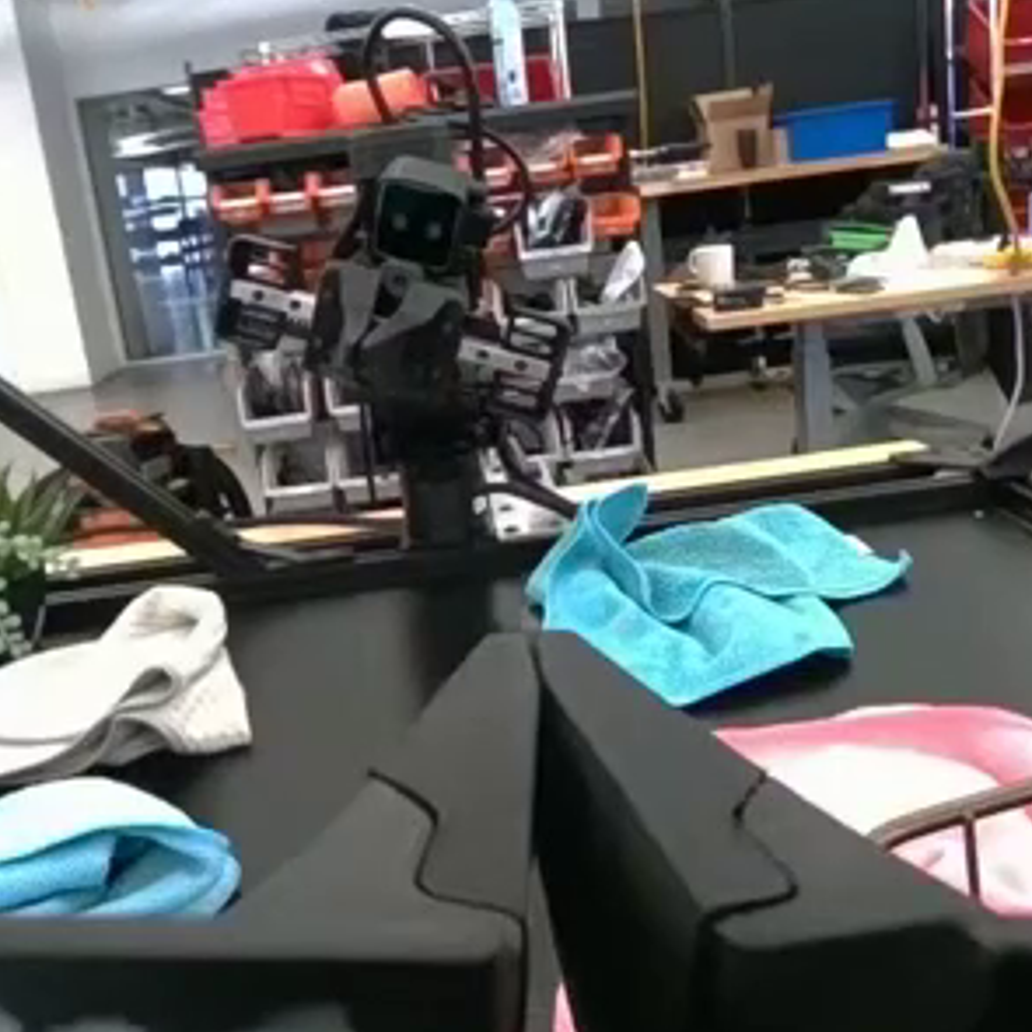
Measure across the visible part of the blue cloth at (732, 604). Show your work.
Actual size ≈ 16.7 cm
Opposite edges: (572, 526), (833, 653)
Size in the image = √((833 − 572)² + (653 − 526)²) = 290 px
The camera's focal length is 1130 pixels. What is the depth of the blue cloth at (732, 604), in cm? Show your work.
Depth = focal length × actual size ÷ size in the image = 1130 × 16.7 ÷ 290 = 65.1 cm
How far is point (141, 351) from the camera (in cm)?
553.7
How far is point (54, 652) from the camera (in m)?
0.666
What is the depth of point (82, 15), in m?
5.247
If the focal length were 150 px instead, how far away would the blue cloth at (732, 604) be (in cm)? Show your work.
Depth = focal length × actual size ÷ size in the image = 150 × 16.7 ÷ 290 = 8.6 cm
